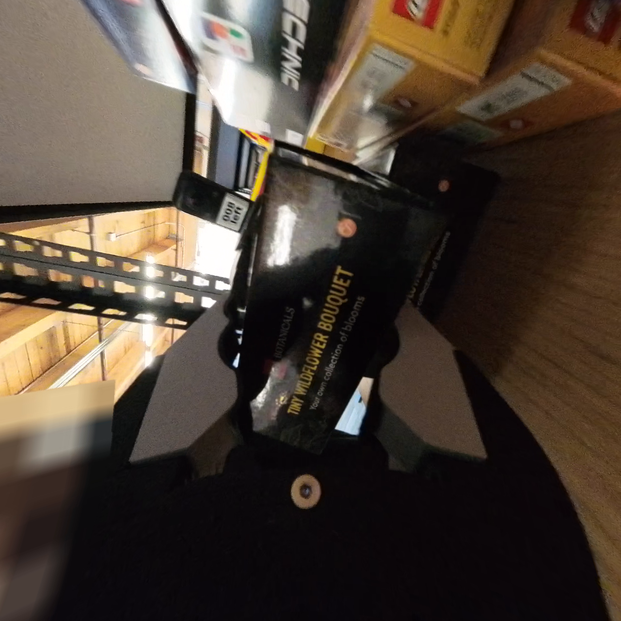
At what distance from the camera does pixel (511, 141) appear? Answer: 5.2 inches
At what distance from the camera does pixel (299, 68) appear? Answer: 6.2 inches
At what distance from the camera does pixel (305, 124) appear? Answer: 9.3 inches
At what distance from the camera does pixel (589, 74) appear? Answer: 3.2 inches
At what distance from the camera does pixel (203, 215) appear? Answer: 12.1 inches
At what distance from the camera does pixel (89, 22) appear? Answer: 23.4 inches
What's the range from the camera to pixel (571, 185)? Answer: 4.1 inches
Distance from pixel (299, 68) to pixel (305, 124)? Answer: 3.3 inches
